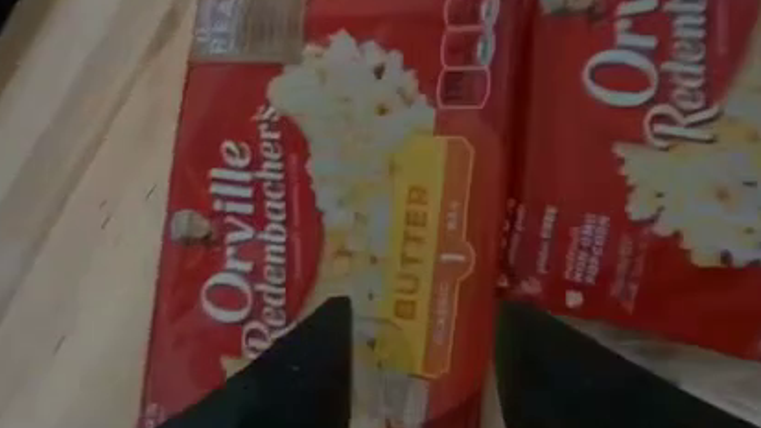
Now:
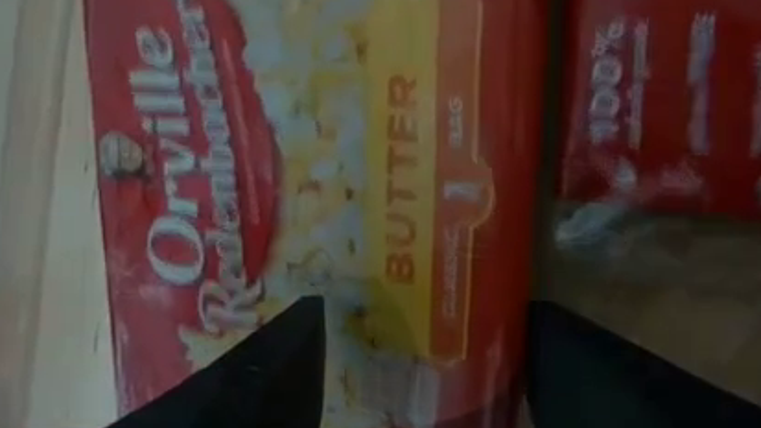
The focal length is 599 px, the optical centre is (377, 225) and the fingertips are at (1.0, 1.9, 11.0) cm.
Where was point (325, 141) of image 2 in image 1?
[359, 224]
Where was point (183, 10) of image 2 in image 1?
[264, 131]
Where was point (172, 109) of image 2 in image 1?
[241, 196]
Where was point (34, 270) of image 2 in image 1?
[8, 285]
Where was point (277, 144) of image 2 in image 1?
[322, 225]
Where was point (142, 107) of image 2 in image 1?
[216, 194]
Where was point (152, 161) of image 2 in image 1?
[217, 231]
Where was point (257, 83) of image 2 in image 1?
[313, 184]
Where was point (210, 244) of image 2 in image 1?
[259, 293]
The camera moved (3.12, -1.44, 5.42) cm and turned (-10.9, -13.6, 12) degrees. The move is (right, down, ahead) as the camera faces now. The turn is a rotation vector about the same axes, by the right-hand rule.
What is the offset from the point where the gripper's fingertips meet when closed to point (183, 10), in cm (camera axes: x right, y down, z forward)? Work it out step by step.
Match in image 1: (264, 131)
Lens distortion: small
Corrected for the turn = (264, 131) rotated by (10.9, 13.6, -12) degrees = (375, 24)
Disparity in x = 375 - 183 = 192 px
Pixels from centre = 375 - 377 = -2 px
Depth = (focal length * move right - pixels from centre * move ahead) / disparity = (599 * 3.12 - (-2) * 5.42) / 192 = (1868.88 - (-10.84)) / 192 = 1879.72 / 192 = 9.8 cm
Right of the camera = (x - centre x) * depth / focal length = (183 - 377) * 9.8 / 599 = -3.2 cm
Down from the camera = (y - centre y) * depth / focal length = (10 - 225) * 9.8 / 599 = -3.5 cm
From the fingertips = (right, down, depth) - fingertips = (-3.2, -3.5, 9.8) - (1.0, 1.9, 11.0) = (-4.2, -5.4, -1.2) cm
Is that point where the fingertips would close? no
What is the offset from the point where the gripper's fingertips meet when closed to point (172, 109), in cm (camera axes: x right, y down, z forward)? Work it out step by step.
Match in image 1: (241, 196)
Lens distortion: small
Corrected for the turn = (241, 196) rotated by (10.9, 13.6, -12) degrees = (368, 96)
Disparity in x = 368 - 172 = 196 px
Pixels from centre = 368 - 377 = -9 px
Depth = (focal length * move right - pixels from centre * move ahead) / disparity = (599 * 3.12 - (-9) * 5.42) / 196 = (1868.88 - (-48.78)) / 196 = 1917.66 / 196 = 9.8 cm
Right of the camera = (x - centre x) * depth / focal length = (172 - 377) * 9.8 / 599 = -3.4 cm
Down from the camera = (y - centre y) * depth / focal length = (109 - 225) * 9.8 / 599 = -1.9 cm
From the fingertips = (right, down, depth) - fingertips = (-3.4, -1.9, 9.8) - (1.0, 1.9, 11.0) = (-4.4, -3.8, -1.2) cm
Is that point where the fingertips would close? no
